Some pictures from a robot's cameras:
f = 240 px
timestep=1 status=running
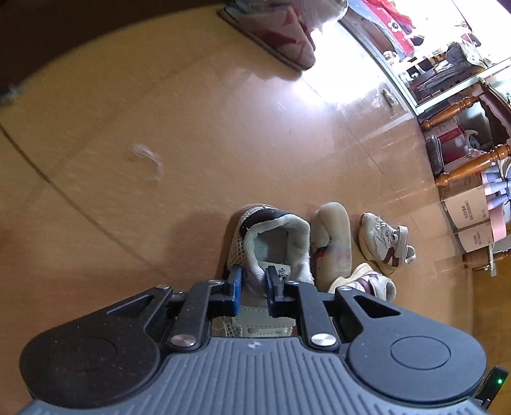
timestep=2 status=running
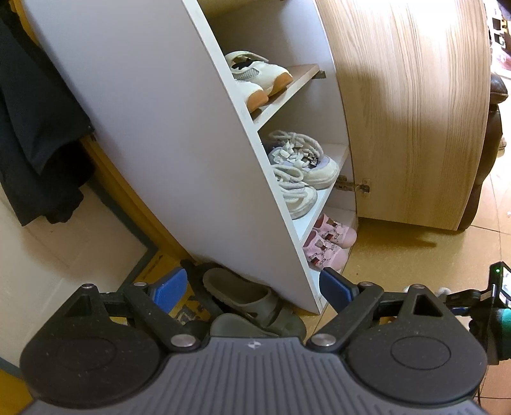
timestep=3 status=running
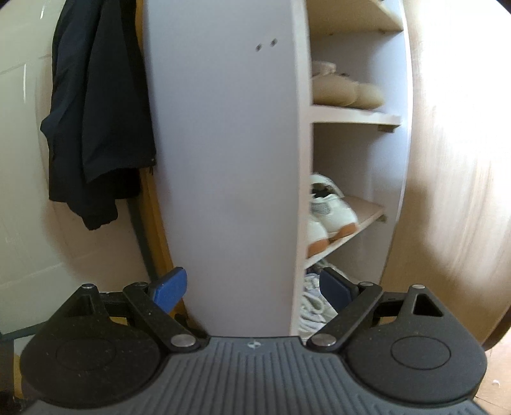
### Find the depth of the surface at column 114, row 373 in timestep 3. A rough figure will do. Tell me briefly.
Depth: 4 centimeters.

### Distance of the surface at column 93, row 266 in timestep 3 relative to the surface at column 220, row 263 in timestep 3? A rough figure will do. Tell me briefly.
The distance is about 68 centimeters.

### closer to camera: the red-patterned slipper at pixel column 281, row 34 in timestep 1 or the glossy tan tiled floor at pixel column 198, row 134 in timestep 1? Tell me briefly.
Should be the glossy tan tiled floor.

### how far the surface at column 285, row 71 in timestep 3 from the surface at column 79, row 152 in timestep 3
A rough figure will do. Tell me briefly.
Roughly 40 centimeters.

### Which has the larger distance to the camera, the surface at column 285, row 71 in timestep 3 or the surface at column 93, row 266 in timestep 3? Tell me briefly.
The surface at column 93, row 266 in timestep 3 is farther.

